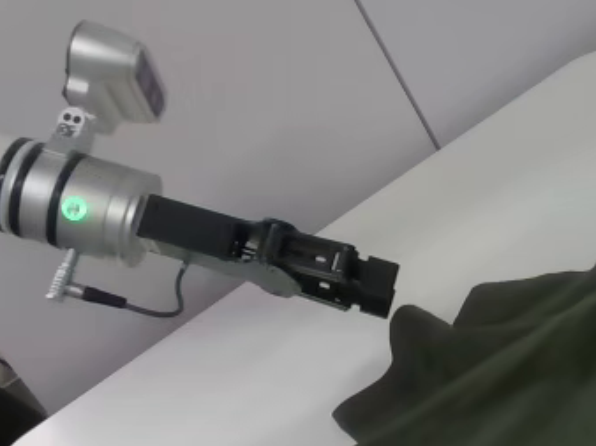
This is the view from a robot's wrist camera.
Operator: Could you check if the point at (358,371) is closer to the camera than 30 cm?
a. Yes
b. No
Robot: b.
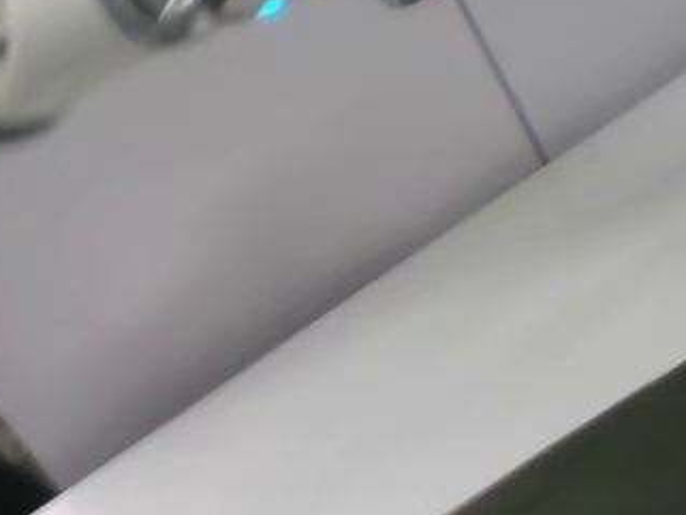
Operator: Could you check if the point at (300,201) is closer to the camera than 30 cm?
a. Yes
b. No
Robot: b.
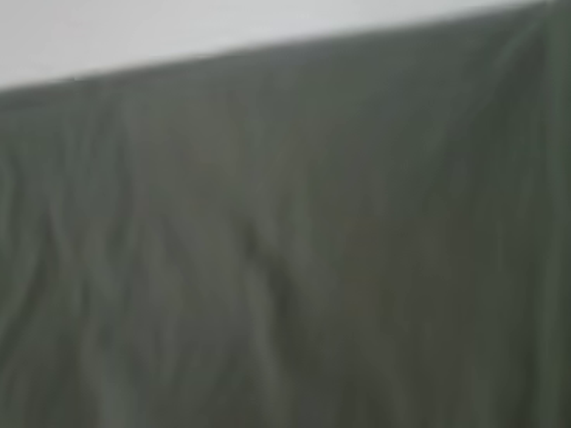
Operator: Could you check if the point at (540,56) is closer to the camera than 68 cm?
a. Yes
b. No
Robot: a.
